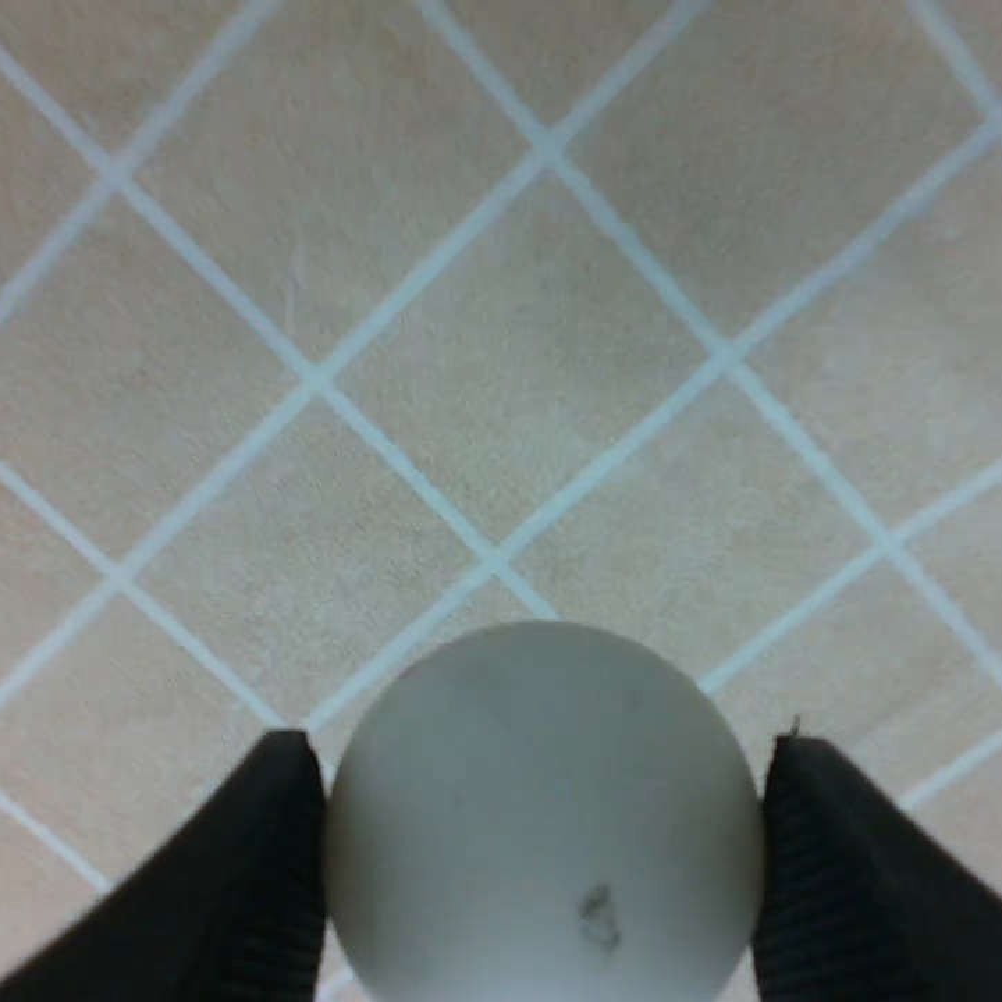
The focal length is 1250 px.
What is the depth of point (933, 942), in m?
0.080
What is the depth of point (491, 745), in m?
0.096
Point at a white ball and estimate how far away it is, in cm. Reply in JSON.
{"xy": [544, 825], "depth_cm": 9.4}
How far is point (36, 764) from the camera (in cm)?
21.1
